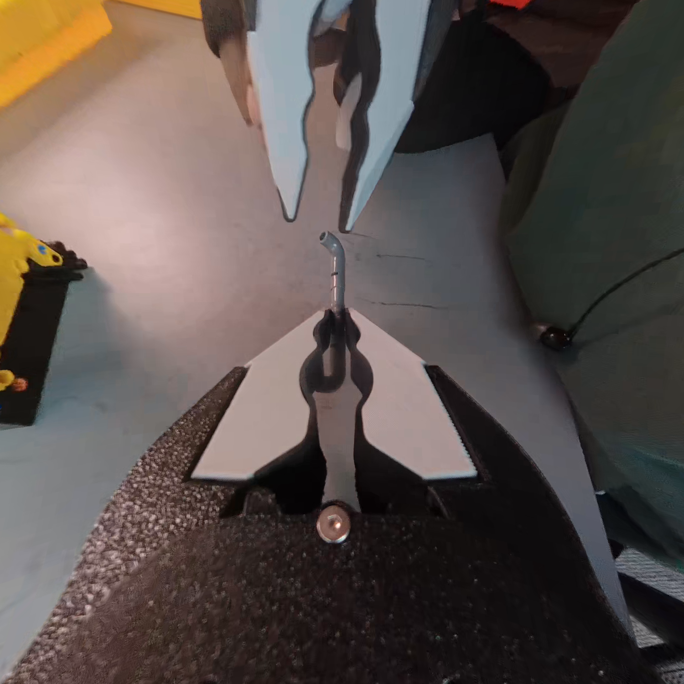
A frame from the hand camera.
1. If I'm looking through this camera, how far away is the point at (290, 278)? In m, please. Tell me briefly.
Approximately 0.191 meters.
2. What depth does the camera see the point at (627, 521) at? In m, please. Tell me briefly.
About 0.181 meters from the camera.
3. The point at (83, 366) is how far from the camera? In m, please. Tell me briefly.
0.166 meters from the camera.
4. distance from camera to the point at (521, 262)? In m, please. Tell me briefly.
Close to 0.173 meters.
5. Compute the depth of the point at (135, 429) in camera coordinates. In m, please. Tell me briefly.
About 0.155 meters from the camera.
6. Give me the depth of the point at (59, 587). In m, please. Tell me briefly.
I'd say 0.130 meters.
